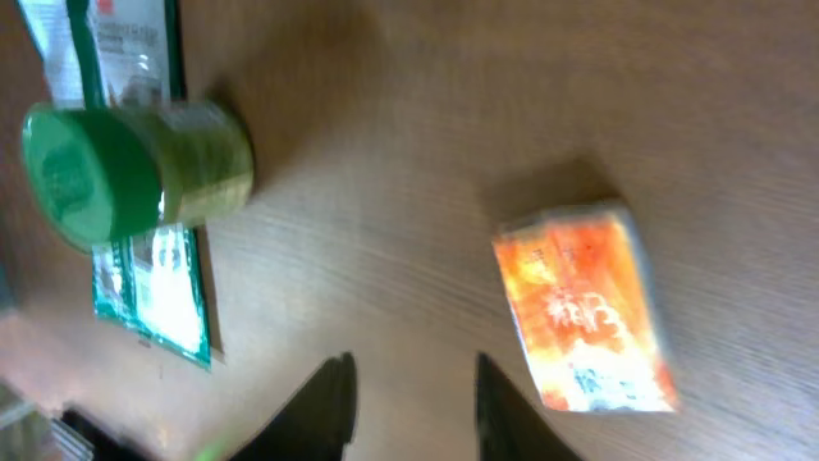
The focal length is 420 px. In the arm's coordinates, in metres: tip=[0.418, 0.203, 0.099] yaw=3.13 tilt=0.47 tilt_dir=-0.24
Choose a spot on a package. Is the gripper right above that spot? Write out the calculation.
Package: at (570, 255)
Spot straight below the gripper: (497, 261)
Gap right in the image ≈ 0.026 m
Gap up in the image ≈ 0.008 m
Image right, in the arm's axes = (cos(yaw), sin(yaw)) = (cos(3.13), sin(3.13)) = (-1.000, 0.012)
Image up, in the arm's axes = (-sin(yaw), cos(yaw)) = (-0.012, -1.000)
Move = gap right × image right + gap up × image up = 0.026 × (-1.000, 0.012) + 0.008 × (-0.012, -1.000) = (-0.026, -0.008) m
Goal = tip + move = (0.418, 0.203) + (-0.026, -0.008) = (0.392, 0.195) m
Distance to move = √((-0.026)² + (-0.008)²) = 0.027 m
Lined up (within 0.02 m)? 0.027 ≥ 0.02, so no
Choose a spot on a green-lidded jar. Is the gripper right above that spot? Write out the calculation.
Green-lidded jar: at (137, 168)
Spot straight below the gripper: (497, 261)
Gap right in the image ≈ -0.148 m
Gap up in the image ≈ 0.031 m
Image right, in the arm's axes = (cos(yaw), sin(yaw)) = (cos(3.13), sin(3.13)) = (-1.000, 0.012)
Image up, in the arm's axes = (-sin(yaw), cos(yaw)) = (-0.012, -1.000)
Move = gap right × image right + gap up × image up = -0.148 × (-1.000, 0.012) + 0.031 × (-0.012, -1.000) = (0.148, -0.033) m
Goal = tip + move = (0.418, 0.203) + (0.148, -0.033) = (0.566, 0.170) m
Distance to move = √(0.148² + (-0.033)²) = 0.152 m
Lined up (within 0.02 m)? 0.152 ≥ 0.02, so no
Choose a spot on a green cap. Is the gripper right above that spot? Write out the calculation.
Green cap: at (86, 158)
Spot straight below the gripper: (497, 261)
Gap right in the image ≈ -0.156 m
Gap up in the image ≈ 0.038 m
Image right, in the arm's axes = (cos(yaw), sin(yaw)) = (cos(3.13), sin(3.13)) = (-1.000, 0.012)
Image up, in the arm's axes = (-sin(yaw), cos(yaw)) = (-0.012, -1.000)
Move = gap right × image right + gap up × image up = -0.156 × (-1.000, 0.012) + 0.038 × (-0.012, -1.000) = (0.156, -0.040) m
Goal = tip + move = (0.418, 0.203) + (0.156, -0.040) = (0.574, 0.163) m
Distance to move = √(0.156² + (-0.040)²) = 0.161 m
Lined up (within 0.02 m)? 0.161 ≥ 0.02, so no
